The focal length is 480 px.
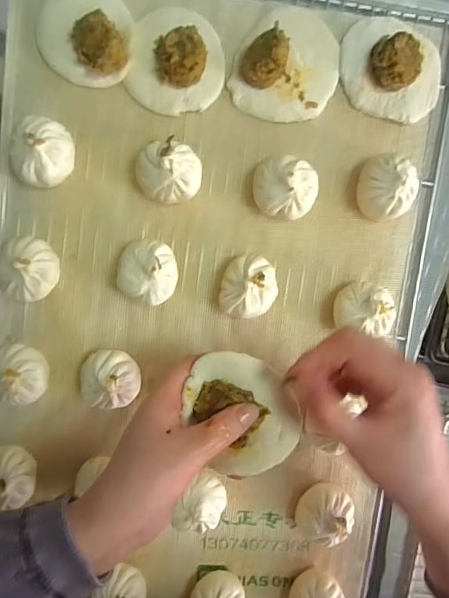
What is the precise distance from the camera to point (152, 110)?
1.424ft

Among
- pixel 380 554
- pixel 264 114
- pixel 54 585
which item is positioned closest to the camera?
pixel 54 585

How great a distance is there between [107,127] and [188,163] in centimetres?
9.0

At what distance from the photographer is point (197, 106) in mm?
438

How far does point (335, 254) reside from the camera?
0.465m

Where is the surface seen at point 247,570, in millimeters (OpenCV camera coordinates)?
(23, 277, 467)

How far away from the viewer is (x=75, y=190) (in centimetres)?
43.4

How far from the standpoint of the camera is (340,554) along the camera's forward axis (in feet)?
1.552

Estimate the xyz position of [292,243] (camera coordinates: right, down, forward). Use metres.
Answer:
(0.063, -0.051, 0.462)

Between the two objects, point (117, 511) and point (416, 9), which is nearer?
point (117, 511)

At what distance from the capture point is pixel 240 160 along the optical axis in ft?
1.481

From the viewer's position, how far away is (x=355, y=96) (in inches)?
17.79

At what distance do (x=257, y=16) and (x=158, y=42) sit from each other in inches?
3.62

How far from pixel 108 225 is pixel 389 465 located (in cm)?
30.7

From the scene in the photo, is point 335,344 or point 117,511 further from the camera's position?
point 335,344

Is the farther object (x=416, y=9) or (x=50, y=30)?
(x=416, y=9)

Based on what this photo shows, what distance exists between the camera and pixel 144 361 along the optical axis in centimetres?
44.8

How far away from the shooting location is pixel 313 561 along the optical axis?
18.49 inches

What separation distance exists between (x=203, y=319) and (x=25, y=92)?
252mm

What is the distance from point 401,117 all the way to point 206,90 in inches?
6.99

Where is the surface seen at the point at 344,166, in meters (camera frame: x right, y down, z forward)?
(0.110, -0.121, 0.460)

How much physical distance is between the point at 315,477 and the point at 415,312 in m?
0.190

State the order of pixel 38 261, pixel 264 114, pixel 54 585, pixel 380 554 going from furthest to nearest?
pixel 380 554, pixel 264 114, pixel 38 261, pixel 54 585
